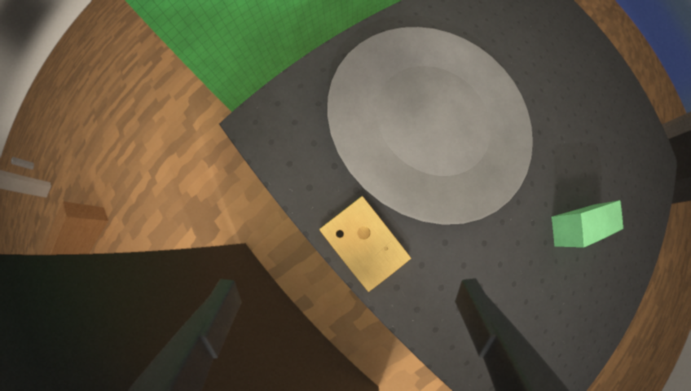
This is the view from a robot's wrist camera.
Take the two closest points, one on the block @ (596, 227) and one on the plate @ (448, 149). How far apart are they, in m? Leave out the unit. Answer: 0.08
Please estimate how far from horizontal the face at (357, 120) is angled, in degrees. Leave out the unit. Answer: 23
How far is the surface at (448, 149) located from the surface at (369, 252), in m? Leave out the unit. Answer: 0.15
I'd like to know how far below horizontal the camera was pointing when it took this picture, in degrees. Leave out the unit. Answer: 82
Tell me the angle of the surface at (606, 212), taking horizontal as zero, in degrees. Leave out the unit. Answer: 0
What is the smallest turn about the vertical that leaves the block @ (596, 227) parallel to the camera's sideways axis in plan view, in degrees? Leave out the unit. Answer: 7
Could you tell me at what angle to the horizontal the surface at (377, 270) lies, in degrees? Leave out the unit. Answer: 0
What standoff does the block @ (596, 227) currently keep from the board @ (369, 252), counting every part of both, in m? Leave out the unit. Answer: 0.21
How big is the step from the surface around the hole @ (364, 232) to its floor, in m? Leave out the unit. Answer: 0.01
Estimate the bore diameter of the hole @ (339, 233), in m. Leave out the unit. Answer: 0.01
